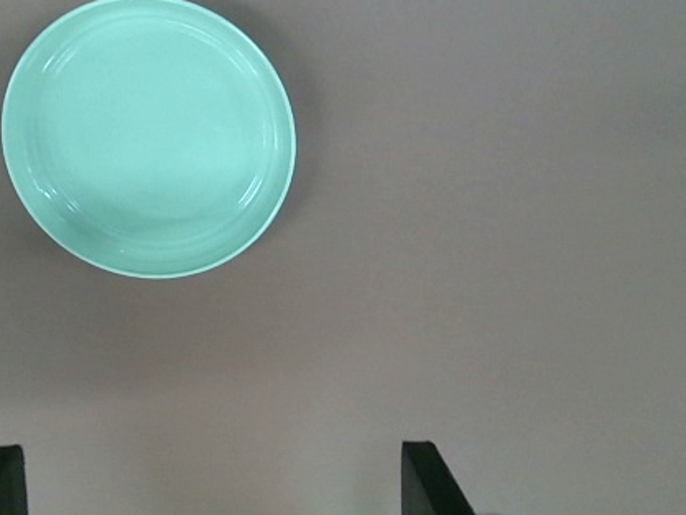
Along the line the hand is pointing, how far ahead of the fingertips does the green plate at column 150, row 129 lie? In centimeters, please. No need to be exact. Close to 30 centimeters.
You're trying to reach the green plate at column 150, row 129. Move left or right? Should be left.
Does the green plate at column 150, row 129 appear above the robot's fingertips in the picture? Yes.
